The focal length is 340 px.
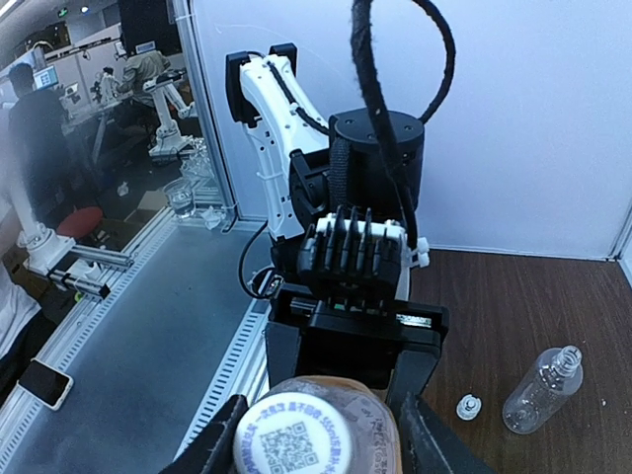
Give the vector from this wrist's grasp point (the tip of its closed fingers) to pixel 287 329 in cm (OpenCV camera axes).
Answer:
(-1.9, -0.7, 7.4)

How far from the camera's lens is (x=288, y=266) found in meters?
0.565

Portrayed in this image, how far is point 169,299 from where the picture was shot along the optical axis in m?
0.659

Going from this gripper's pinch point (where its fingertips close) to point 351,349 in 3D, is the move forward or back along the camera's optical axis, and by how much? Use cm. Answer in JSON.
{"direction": "forward", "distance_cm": 7.7}

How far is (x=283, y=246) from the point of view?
544 mm

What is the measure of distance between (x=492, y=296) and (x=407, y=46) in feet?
1.602

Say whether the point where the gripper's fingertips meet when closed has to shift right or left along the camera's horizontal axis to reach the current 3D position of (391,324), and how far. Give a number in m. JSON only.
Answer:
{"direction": "right", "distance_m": 0.034}

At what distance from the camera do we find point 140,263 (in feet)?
2.520

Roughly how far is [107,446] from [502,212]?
35.13 inches

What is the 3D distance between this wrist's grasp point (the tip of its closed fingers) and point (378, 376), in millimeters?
94

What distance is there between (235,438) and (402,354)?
0.333 ft

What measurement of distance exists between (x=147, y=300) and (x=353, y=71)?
634mm

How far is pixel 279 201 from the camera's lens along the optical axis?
1.642 feet

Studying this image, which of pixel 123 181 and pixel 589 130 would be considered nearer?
pixel 589 130

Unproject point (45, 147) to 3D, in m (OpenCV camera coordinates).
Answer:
(-2.497, -0.793, 2.254)

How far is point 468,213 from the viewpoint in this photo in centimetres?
69.1

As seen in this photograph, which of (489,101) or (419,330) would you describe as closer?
(419,330)

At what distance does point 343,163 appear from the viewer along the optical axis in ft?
0.661

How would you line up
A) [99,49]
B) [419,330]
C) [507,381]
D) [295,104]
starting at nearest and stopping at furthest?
1. [419,330]
2. [295,104]
3. [507,381]
4. [99,49]

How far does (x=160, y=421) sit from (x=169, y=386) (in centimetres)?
6.7

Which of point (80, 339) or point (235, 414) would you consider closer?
point (235, 414)

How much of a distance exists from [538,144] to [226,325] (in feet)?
2.311

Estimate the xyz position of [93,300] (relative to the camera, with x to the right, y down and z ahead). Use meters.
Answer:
(-0.550, 0.158, 0.670)

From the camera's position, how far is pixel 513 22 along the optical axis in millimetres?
434

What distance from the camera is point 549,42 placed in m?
0.433

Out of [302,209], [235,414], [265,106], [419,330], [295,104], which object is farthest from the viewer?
[265,106]

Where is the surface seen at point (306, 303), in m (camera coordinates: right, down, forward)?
(-0.008, 0.037, 0.181)
